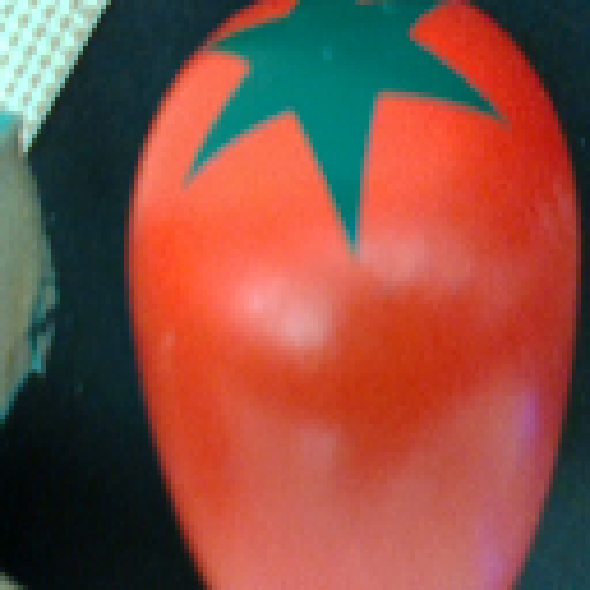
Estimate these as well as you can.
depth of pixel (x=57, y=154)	8.1 cm
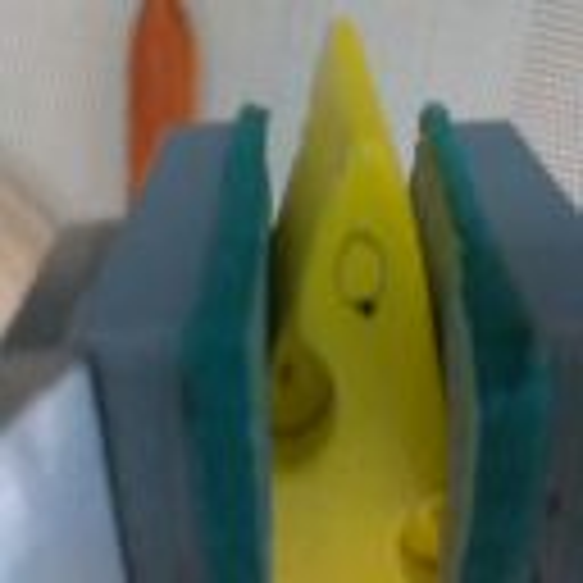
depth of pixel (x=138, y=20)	16.5 cm
